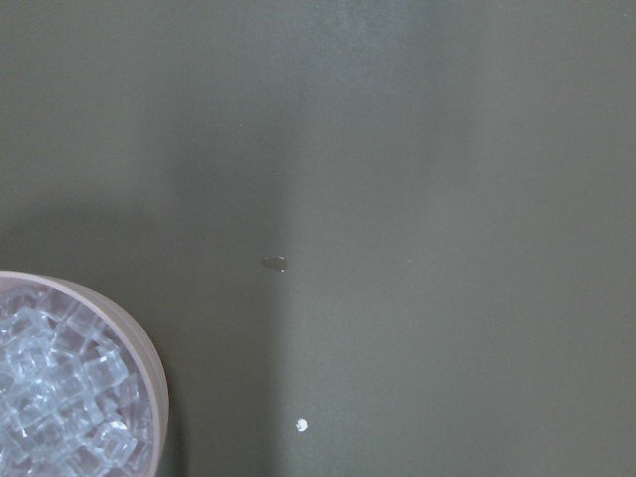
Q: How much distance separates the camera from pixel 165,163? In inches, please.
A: around 14.9 in
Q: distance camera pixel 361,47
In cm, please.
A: around 37.3 cm
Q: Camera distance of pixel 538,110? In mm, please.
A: around 370 mm
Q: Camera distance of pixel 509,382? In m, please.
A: around 0.376 m
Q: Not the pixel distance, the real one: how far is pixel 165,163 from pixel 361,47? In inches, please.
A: around 7.3 in
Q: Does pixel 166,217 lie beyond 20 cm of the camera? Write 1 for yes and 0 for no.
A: 1
